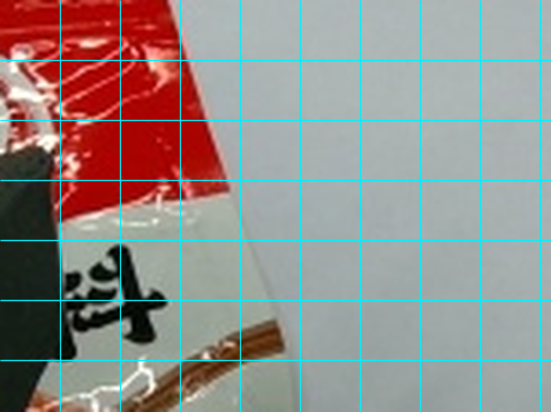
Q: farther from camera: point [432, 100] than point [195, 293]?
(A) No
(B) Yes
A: (B) Yes
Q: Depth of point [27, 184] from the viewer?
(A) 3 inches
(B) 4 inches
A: (B) 4 inches
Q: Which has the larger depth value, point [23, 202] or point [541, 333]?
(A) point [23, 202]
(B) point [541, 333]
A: (B) point [541, 333]
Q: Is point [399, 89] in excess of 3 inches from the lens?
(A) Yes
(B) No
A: (A) Yes
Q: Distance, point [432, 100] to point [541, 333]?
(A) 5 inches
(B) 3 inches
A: (B) 3 inches
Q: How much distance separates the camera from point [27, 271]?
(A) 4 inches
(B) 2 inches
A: (A) 4 inches
